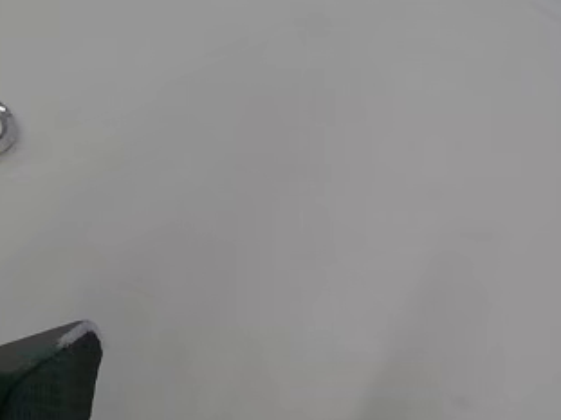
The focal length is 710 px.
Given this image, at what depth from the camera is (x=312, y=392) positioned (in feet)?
0.494

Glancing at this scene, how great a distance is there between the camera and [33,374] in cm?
7.6

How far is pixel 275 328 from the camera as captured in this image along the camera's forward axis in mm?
157

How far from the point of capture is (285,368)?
0.500 feet

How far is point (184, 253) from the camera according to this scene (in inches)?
6.38

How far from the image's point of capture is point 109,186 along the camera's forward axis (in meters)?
0.167

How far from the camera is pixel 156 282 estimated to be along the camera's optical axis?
155 millimetres

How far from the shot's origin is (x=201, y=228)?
0.550 feet

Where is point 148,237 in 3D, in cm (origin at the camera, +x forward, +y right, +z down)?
(16.2, -3.0, 0.6)

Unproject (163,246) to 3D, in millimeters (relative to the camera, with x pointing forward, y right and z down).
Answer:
(161, -27, 9)

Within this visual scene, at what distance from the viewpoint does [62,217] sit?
6.24 inches
